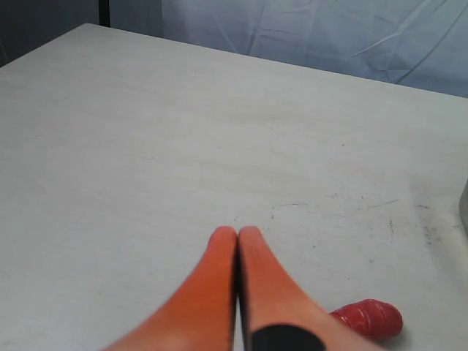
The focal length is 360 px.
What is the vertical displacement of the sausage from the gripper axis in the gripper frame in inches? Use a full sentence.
To line the gripper up with the sausage in its own frame, it must move 4.7 inches down.
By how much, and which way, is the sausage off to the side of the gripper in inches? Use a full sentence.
Relative to the jaws, the side-to-side position of the sausage is 3.8 inches to the right.
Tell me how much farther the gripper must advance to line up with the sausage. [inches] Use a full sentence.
The forward distance from the fingertips along the approach axis to the sausage is 3.8 inches.
